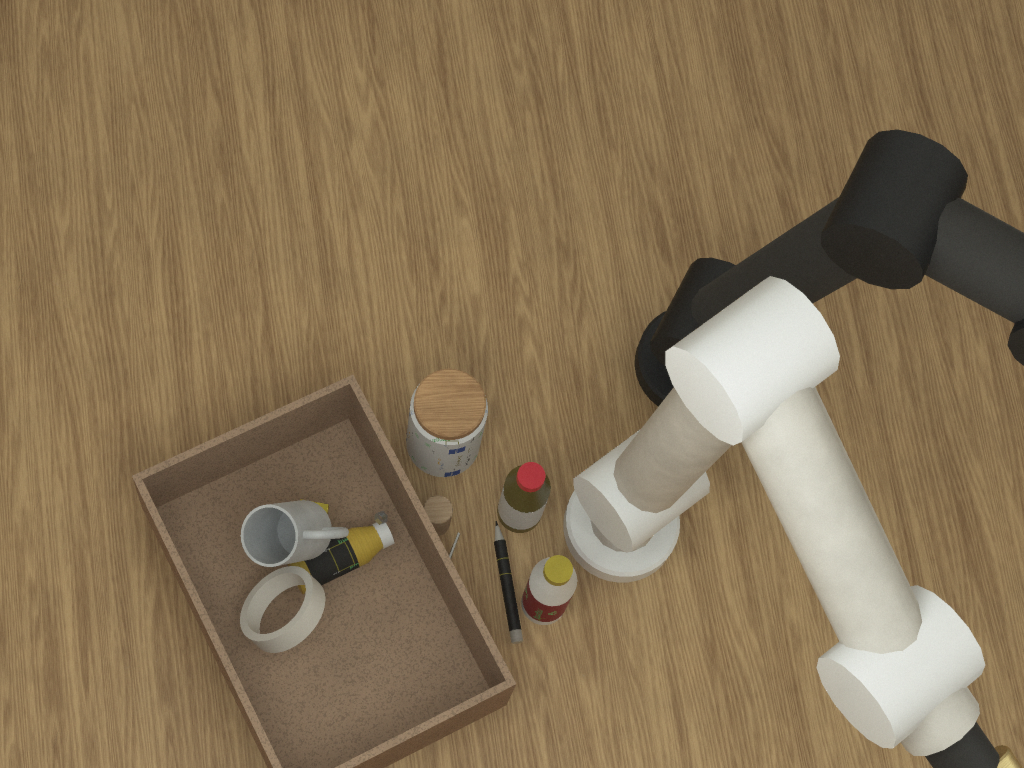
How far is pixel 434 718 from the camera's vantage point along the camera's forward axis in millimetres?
2004

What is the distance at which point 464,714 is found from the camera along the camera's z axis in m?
2.036

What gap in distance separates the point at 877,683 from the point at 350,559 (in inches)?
27.05

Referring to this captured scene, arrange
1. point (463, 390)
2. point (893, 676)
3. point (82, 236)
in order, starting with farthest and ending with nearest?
point (82, 236)
point (463, 390)
point (893, 676)

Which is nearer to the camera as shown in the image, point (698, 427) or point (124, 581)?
point (698, 427)

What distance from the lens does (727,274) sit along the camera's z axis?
204.5cm

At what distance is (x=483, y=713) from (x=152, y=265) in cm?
65.0

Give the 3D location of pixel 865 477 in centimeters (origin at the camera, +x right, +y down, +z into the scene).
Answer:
(40.9, 10.8, 226.3)

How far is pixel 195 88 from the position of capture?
2356 mm

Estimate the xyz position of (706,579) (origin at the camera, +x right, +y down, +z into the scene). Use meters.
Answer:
(0.219, 0.221, 2.205)

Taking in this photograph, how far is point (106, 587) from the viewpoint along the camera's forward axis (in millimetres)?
2141

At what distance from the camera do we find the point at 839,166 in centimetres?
239.8

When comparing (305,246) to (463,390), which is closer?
(463,390)

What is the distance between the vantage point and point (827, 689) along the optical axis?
173.3 centimetres

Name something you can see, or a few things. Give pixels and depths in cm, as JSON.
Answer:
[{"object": "cylinder", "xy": [439, 513], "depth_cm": 214.9}]

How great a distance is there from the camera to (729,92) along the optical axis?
2419 millimetres

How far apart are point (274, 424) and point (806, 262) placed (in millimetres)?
616

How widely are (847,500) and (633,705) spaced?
1.962 ft
